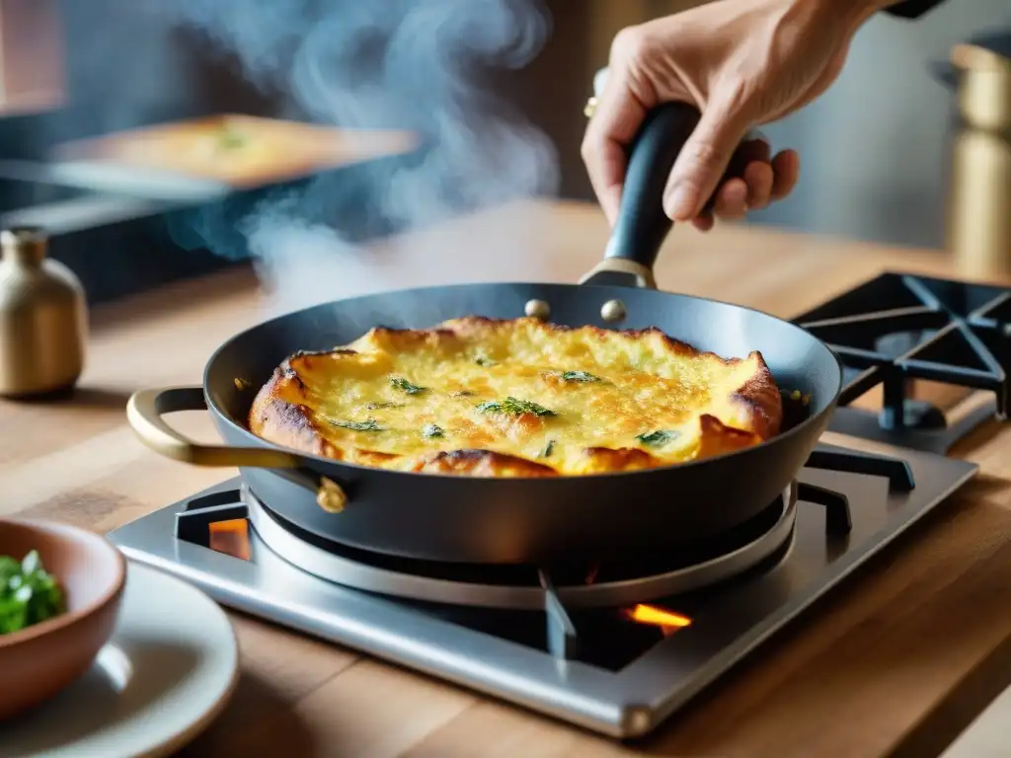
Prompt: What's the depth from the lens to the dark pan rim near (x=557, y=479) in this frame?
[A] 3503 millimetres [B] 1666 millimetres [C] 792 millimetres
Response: C

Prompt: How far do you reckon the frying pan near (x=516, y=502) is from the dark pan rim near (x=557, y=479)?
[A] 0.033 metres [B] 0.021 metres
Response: B

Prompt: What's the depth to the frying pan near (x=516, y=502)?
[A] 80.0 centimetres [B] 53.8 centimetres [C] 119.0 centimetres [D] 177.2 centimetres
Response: A

